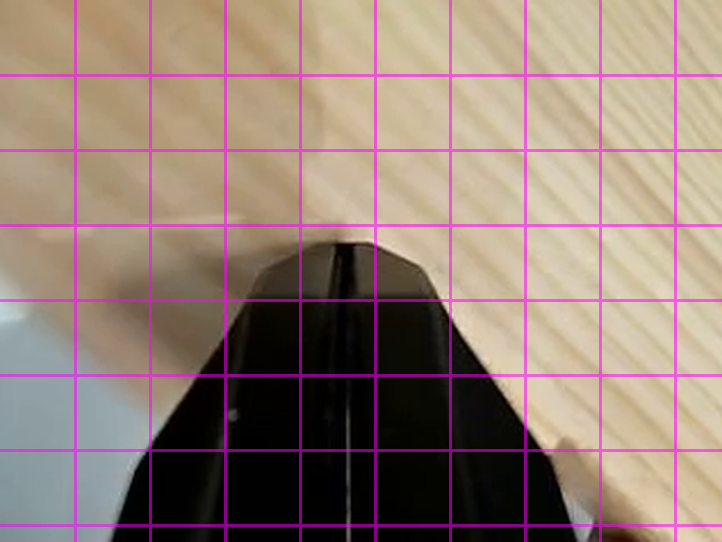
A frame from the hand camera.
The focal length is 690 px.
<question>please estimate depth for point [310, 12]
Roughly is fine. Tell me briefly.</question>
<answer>It's roughly 4 inches from the lens.</answer>
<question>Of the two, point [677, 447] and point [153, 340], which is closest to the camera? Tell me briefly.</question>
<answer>The nearer one is point [153, 340].</answer>
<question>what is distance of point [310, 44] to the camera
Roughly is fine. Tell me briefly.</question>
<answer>It's about 4 inches away.</answer>
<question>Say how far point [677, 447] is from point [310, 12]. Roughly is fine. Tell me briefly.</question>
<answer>Best guess: 4 inches.</answer>
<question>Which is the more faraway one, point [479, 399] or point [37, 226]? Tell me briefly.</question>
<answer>Point [37, 226], I'd say.</answer>
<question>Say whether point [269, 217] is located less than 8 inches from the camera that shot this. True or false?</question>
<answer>true</answer>
